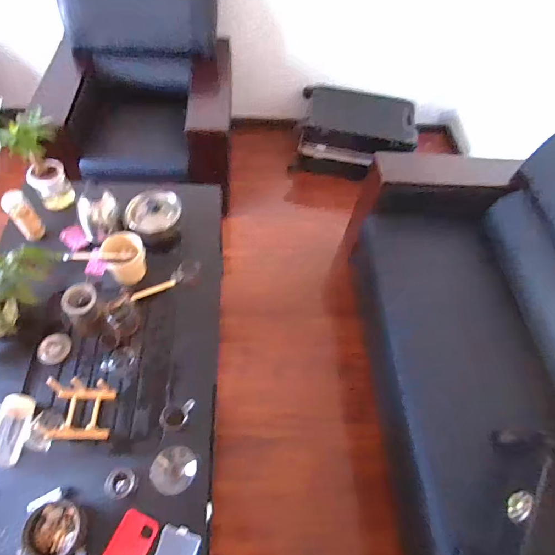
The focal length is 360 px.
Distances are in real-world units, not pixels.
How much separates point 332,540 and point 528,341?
1.199 metres

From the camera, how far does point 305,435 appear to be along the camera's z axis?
186.1 cm

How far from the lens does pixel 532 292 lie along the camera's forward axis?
1.321m

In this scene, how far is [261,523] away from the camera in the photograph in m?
1.722

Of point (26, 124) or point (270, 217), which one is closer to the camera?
point (26, 124)

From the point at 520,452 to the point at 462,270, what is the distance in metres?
0.850

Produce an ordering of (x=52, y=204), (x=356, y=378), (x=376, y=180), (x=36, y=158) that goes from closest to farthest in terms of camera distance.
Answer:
(x=36, y=158) → (x=52, y=204) → (x=376, y=180) → (x=356, y=378)

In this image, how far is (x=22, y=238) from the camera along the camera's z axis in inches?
45.06

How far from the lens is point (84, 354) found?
0.926m

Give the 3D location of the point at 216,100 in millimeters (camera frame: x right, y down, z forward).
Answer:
(-348, -979, 2093)

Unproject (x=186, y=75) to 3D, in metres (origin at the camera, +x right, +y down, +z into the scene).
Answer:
(-0.465, -0.999, 1.871)

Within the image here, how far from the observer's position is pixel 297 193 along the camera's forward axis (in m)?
2.419

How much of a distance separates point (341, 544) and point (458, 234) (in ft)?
4.884

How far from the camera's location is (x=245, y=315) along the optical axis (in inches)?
84.81

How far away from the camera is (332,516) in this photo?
5.455 ft

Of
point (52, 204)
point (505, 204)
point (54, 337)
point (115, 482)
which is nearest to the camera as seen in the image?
point (115, 482)

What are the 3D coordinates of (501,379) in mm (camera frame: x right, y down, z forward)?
(851, 398, 1431)

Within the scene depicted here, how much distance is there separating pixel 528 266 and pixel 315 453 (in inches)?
49.13

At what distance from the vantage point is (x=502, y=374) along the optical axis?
1438 millimetres

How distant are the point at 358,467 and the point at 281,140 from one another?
191.4cm

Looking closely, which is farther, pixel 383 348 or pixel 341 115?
pixel 341 115

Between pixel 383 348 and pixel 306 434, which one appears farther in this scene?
pixel 306 434

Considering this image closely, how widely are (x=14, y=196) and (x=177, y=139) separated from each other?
121.9cm
